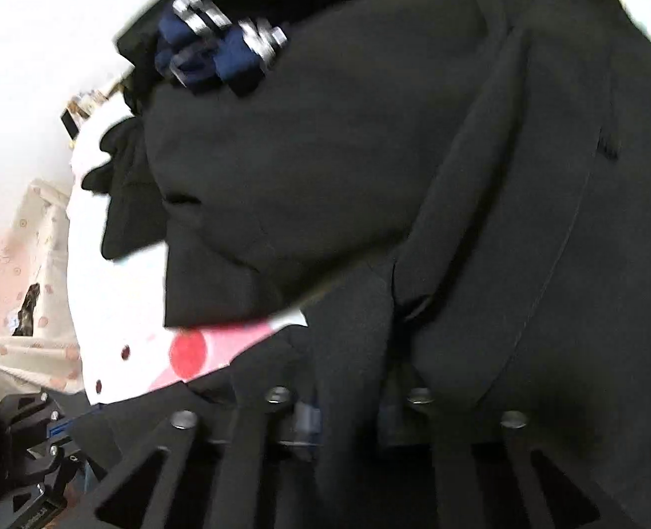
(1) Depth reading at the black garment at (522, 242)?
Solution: 10 centimeters.
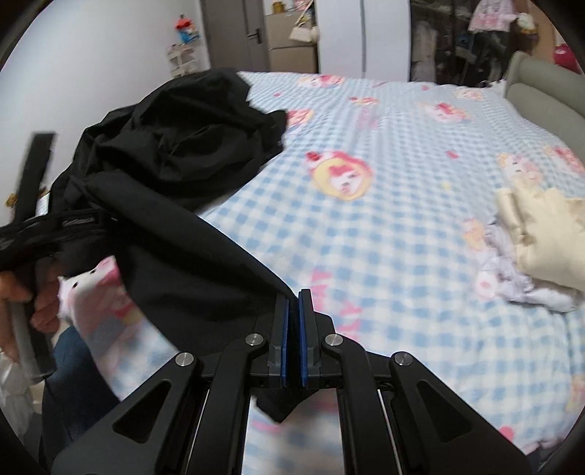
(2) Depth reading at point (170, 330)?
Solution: 17 centimeters.
